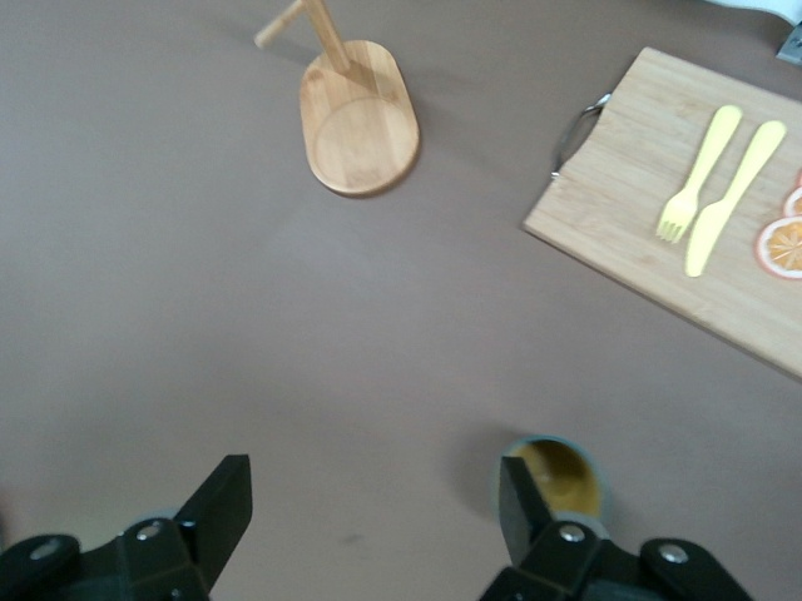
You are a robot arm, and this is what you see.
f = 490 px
> Lateral offset direction of the cup located at (558, 477) relative to the TCP: left or right?
right
